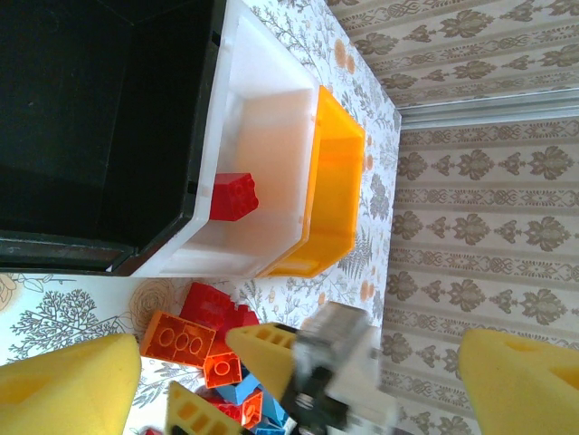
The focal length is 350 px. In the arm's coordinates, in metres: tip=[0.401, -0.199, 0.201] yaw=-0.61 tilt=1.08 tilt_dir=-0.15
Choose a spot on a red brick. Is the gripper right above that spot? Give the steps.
Red brick: at (233, 196)
Where the gripper would land: (6, 277)
Error right in the image ≈ 0.138 m
Error up in the image ≈ 0.044 m
Image right, in the arm's axes = (cos(yaw), sin(yaw)) = (cos(-0.61), sin(-0.61)) = (0.820, -0.573)
Image up, in the arm's axes = (-sin(yaw), cos(yaw)) = (0.573, 0.820)
Move = error right * image right + error up * image up = 0.138 * (0.820, -0.573) + 0.044 * (0.573, 0.820) = (0.138, -0.043) m
Target = tip + move = (0.401, -0.199) + (0.138, -0.043) = (0.539, -0.242) m
Distance to move = sqrt(0.138^2 + (-0.043)^2) = 0.145 m
Lined up (within 0.02 m)? 0.145 >= 0.02, so no
